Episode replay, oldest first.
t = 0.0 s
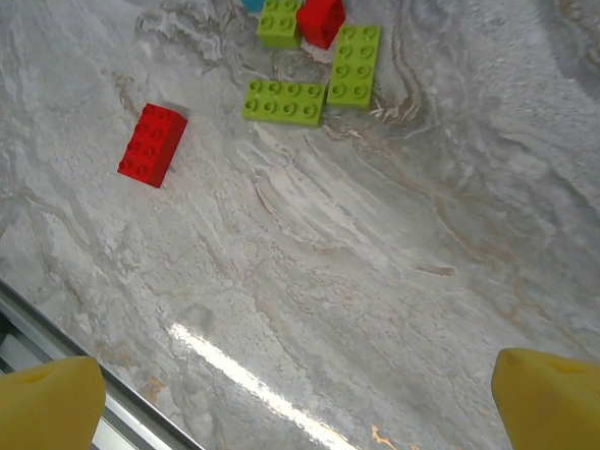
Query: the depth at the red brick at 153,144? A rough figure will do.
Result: 32 cm
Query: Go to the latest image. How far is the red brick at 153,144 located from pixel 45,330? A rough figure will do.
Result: 19 cm
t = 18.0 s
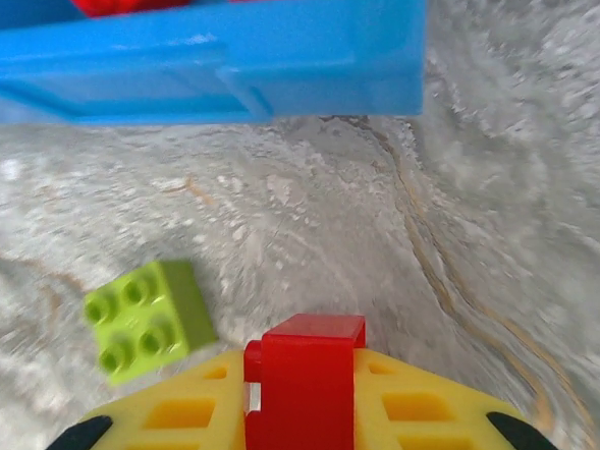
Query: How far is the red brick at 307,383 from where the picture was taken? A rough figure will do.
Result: 8 cm
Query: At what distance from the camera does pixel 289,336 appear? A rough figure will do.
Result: 8 cm
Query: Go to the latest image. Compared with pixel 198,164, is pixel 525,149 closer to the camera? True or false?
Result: true
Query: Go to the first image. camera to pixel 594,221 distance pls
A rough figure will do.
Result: 25 cm
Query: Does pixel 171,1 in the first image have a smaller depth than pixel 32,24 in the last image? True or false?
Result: false
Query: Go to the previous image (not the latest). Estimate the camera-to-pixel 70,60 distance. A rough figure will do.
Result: 38 cm
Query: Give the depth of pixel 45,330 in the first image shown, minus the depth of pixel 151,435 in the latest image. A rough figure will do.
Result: 28 cm
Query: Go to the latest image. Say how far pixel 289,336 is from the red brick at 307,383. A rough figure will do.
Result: 1 cm
